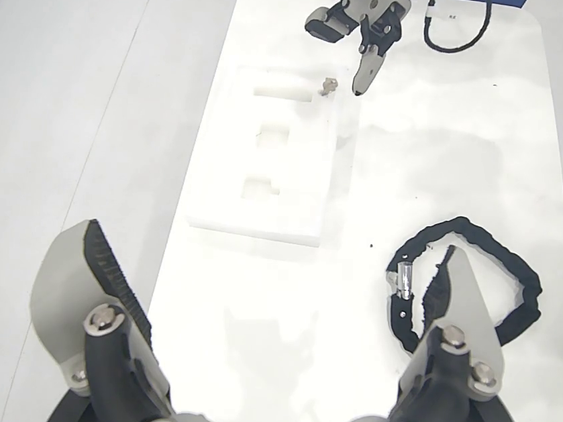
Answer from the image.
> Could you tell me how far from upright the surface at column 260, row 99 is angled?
89 deg
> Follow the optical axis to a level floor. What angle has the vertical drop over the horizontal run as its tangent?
69 deg
